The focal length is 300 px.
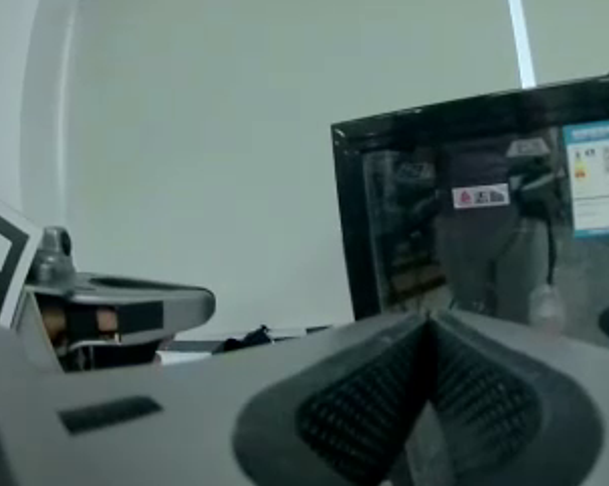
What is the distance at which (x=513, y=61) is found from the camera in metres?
0.731

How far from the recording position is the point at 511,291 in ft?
0.893

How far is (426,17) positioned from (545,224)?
0.921 m

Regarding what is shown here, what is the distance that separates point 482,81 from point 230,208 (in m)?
0.941

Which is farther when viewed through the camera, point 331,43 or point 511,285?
point 331,43

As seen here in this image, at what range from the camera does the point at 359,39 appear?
32.95 inches

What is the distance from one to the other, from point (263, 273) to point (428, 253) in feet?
2.640

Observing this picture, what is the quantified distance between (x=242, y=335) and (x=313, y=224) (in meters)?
0.475

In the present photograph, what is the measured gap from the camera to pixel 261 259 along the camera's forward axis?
3.503ft

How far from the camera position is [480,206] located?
269mm

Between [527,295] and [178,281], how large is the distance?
3.656 feet

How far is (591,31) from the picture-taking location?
60.5 cm

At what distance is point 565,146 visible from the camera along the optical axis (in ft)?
0.638

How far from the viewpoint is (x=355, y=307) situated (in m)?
0.411

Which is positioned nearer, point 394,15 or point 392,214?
point 392,214

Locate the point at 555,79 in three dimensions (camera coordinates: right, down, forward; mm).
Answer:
(846, -550, 702)

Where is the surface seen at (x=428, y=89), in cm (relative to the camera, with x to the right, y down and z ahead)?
(37.1, -48.4, 82.9)

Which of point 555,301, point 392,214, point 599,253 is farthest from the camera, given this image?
point 392,214

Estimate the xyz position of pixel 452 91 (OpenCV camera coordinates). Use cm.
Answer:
(45.3, -48.1, 81.3)

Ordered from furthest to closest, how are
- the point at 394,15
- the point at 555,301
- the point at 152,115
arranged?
the point at 152,115, the point at 394,15, the point at 555,301

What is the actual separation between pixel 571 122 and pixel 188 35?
46.47 inches

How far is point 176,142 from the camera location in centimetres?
104.1

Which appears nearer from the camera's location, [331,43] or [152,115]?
[331,43]
